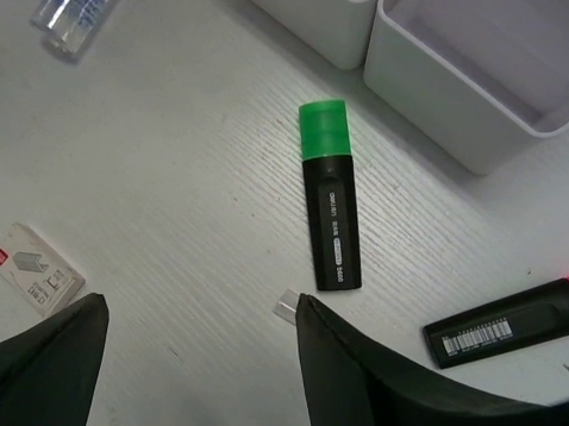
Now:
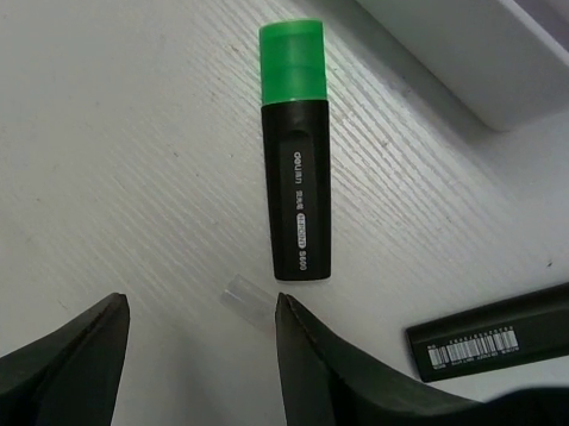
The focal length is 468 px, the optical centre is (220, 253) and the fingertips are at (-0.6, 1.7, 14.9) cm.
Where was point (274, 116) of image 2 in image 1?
[312, 167]
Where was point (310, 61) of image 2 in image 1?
[337, 128]
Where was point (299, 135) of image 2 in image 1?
[332, 180]
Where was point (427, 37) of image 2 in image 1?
[422, 110]
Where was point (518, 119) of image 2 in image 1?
[492, 165]
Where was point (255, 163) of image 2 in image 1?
[298, 204]
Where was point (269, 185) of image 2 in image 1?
[310, 219]
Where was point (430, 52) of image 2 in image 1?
[424, 121]
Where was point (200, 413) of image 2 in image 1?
[259, 407]
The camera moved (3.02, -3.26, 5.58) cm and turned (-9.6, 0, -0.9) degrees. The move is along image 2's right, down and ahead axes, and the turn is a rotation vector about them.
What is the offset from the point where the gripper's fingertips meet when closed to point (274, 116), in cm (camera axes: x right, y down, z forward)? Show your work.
Same point in image 1: (312, 167)
Lens distortion: small
With the camera's turn undone = (312, 167) rotated by (9.6, 0, 0.9) degrees = (318, 84)
Shift in x = 318 − 274 = 44 px
Pixels from centre = 318 − 220 = 98 px
Depth = (focal length × move right − pixels from centre × move ahead) ÷ shift = (468 × 3.02 − 98 × 5.58) ÷ 44 = (1413.36 − 546.84) ÷ 44 = 866.52 ÷ 44 = 19.7 cm
Right of the camera = (x − centre x) × depth ÷ focal length = (274 − 220) × 19.7 ÷ 468 = 2.3 cm
Down from the camera = (y − centre y) × depth ÷ focal length = (116 − 253) × 19.7 ÷ 468 = -5.8 cm
From the fingertips = (right, down, depth) − fingertips = (2.3, -5.8, 19.7) − (-0.6, 1.7, 14.9) = (2.9, -7.5, 4.8) cm
Is that point where the fingertips would close? no
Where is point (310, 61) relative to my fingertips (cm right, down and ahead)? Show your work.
Same point in image 1: (337, 128)
Lens distortion: small
With the camera's turn undone = (337, 128) rotated by (9.6, 0, 0.9) degrees = (347, 41)
Shift in x = 347 − 310 = 37 px
Pixels from centre = 347 − 220 = 127 px
Depth = (focal length × move right − pixels from centre × move ahead) ÷ shift = (468 × 3.02 − 127 × 5.58) ÷ 37 = (1413.36 − 708.66) ÷ 37 = 704.7 ÷ 37 = 19.0 cm
Right of the camera = (x − centre x) × depth ÷ focal length = (310 − 220) × 19.0 ÷ 468 = 3.7 cm
Down from the camera = (y − centre y) × depth ÷ focal length = (61 − 253) × 19.0 ÷ 468 = -7.8 cm
From the fingertips = (right, down, depth) − fingertips = (3.7, -7.8, 19.0) − (-0.6, 1.7, 14.9) = (4.3, -9.5, 4.1) cm
Is that point where the fingertips would close? no
